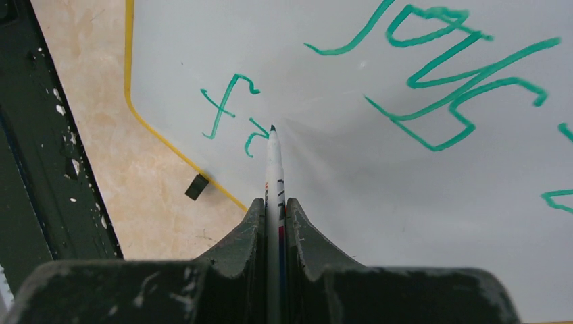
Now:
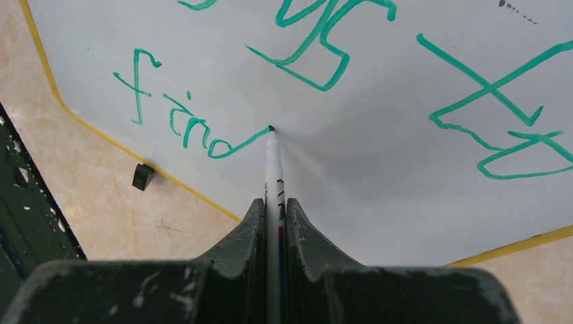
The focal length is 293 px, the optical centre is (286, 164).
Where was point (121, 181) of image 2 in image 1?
[170, 186]
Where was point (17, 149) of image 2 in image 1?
[72, 141]
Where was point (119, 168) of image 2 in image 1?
[170, 173]
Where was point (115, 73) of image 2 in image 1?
[203, 90]
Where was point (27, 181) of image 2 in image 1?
[77, 173]
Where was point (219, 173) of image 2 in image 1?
hidden
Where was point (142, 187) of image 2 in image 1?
[195, 198]
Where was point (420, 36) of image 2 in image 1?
[565, 122]
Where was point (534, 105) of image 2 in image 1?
out of view
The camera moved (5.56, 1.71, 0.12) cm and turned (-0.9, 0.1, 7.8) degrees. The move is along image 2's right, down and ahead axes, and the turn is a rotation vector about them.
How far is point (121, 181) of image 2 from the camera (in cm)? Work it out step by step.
In image 1: (170, 186)
Lens distortion: small
Corrected for the turn = (170, 186) rotated by (0.9, -0.1, -7.8) degrees = (173, 197)
Shift in x = 173 - 121 = 52 px
Pixels from centre = 173 - 286 = -113 px
Depth = (focal length * move right - pixels from centre * move ahead) / shift = (293 * 5.56 - (-113) * 0.12) / 52 = (1629.08 - (-13.56)) / 52 = 1642.64 / 52 = 31.6 cm
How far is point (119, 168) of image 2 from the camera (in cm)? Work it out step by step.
In image 1: (170, 173)
Lens distortion: small
Corrected for the turn = (170, 173) rotated by (0.9, -0.1, -7.8) degrees = (171, 184)
Shift in x = 171 - 119 = 52 px
Pixels from centre = 171 - 286 = -115 px
Depth = (focal length * move right - pixels from centre * move ahead) / shift = (293 * 5.56 - (-115) * 0.12) / 52 = (1629.08 - (-13.8)) / 52 = 1642.88 / 52 = 31.6 cm
